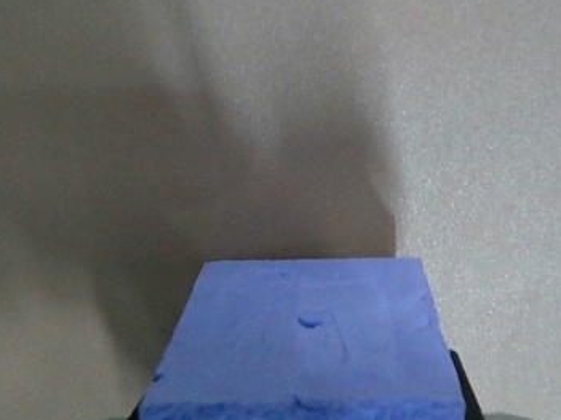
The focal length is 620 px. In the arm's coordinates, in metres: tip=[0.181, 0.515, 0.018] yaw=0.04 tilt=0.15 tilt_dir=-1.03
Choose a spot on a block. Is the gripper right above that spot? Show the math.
Block: at (304, 406)
Going straight down, the gripper lands at: (313, 329)
Offset right in the image: about -0.003 m
Offset up in the image: about 0.028 m (as if seen from straight overhead; perspective puts the point's pixel below the landing spot)
Image right, in the arm's axes = (cos(yaw), sin(yaw)) = (cos(0.04), sin(0.04)) = (0.999, 0.040)
Image up, in the arm's axes = (-sin(yaw), cos(yaw)) = (-0.040, 0.999)
Move = offset right * image right + offset up * image up = -0.003 * (0.999, 0.040) + 0.028 * (-0.040, 0.999) = (-0.004, 0.028) m
Goal = tip + move = (0.181, 0.515) + (-0.004, 0.028) = (0.177, 0.543) m
Length of the move = sqrt((-0.004)^2 + 0.028^2) = 0.028 m
Lined up (within 0.02 m)? 0.028 >= 0.02, so no
